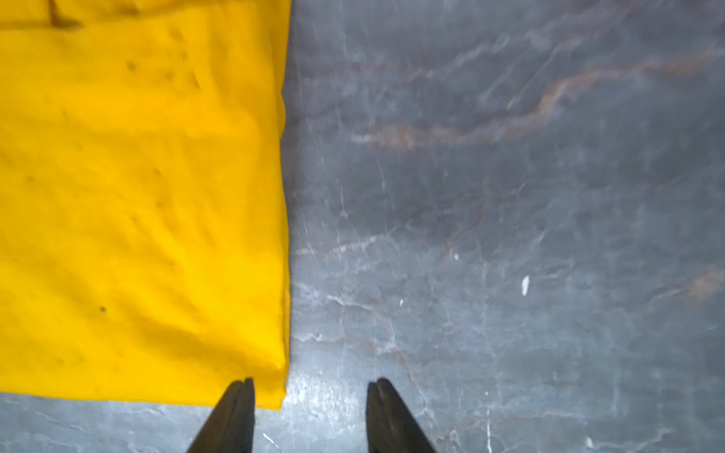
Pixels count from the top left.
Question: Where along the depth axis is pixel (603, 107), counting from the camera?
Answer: 18.6 cm or so.

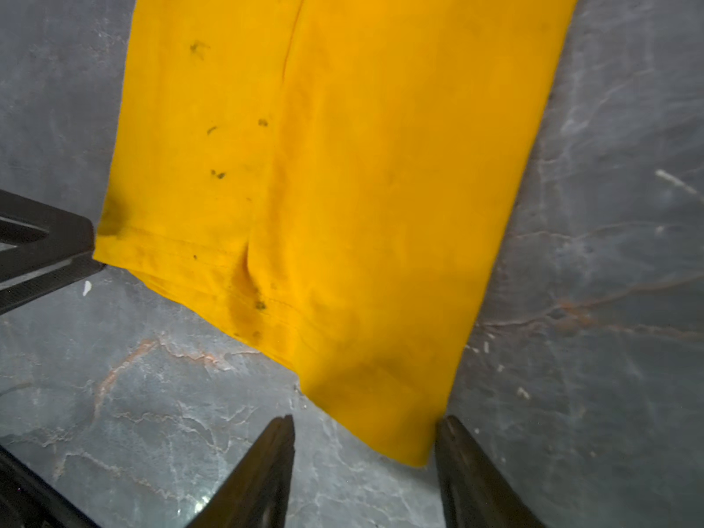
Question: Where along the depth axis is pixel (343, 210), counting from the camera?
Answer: 10.7 cm or so.

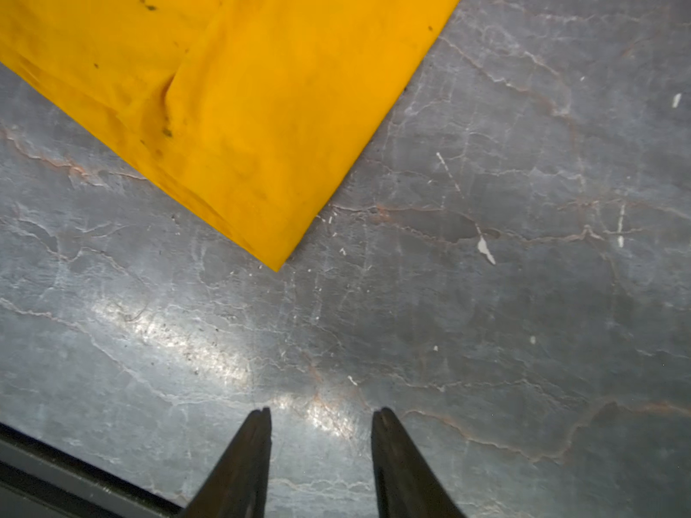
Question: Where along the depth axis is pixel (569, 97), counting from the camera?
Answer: 18.4 cm or so.

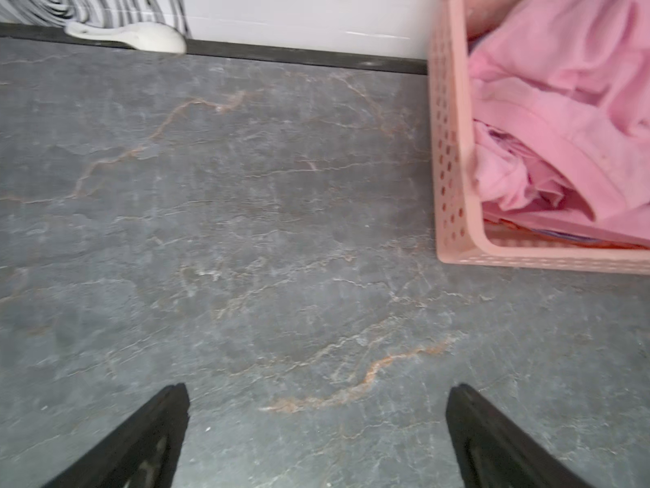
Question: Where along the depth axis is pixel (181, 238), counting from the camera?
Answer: 25.7 cm or so.

